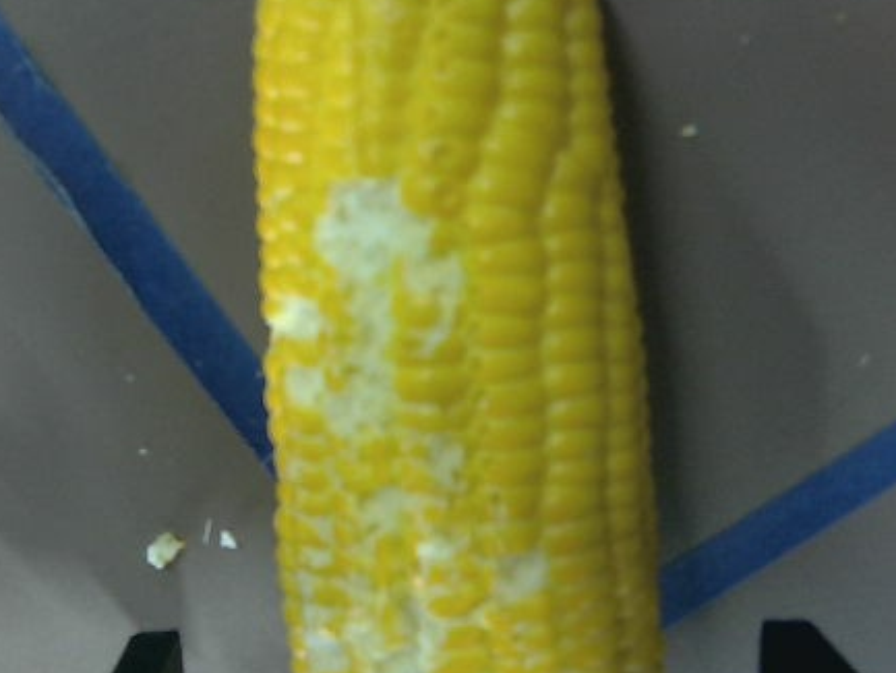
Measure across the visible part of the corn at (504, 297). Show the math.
Real size ≈ 4.6 cm
Edge pixels: (264, 314), (636, 289)
Size in pixels = sqrt((636 - 264)^2 + (314 - 289)^2) = 373 px
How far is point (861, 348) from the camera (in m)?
0.154
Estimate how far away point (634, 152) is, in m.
0.147
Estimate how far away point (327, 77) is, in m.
0.106
